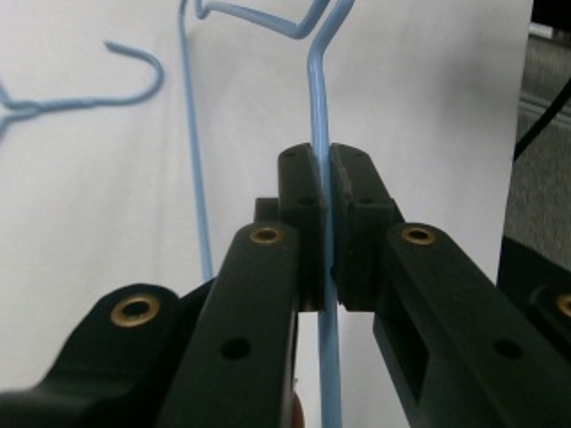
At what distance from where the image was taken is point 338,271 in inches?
3.68

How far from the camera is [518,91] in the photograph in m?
0.29

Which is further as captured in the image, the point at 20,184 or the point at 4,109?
the point at 4,109

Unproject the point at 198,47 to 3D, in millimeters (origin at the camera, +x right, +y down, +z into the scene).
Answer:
(-65, -125, 292)

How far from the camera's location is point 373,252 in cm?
8.7

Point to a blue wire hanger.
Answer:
(322, 134)

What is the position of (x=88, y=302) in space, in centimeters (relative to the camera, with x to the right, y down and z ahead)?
(-10.1, 4.5, 20.1)

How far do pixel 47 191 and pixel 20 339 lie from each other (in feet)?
0.28

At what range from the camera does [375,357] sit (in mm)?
195

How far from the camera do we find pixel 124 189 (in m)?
0.23

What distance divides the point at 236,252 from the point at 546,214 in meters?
1.14

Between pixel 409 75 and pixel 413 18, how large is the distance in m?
0.07

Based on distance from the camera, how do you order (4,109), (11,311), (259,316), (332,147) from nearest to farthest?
(259,316), (332,147), (11,311), (4,109)

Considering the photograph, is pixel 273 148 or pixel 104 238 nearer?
pixel 104 238

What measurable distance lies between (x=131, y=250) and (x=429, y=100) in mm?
224

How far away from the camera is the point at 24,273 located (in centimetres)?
20.7

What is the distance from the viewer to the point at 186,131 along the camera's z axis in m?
0.26

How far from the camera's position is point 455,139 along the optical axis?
26.4 cm
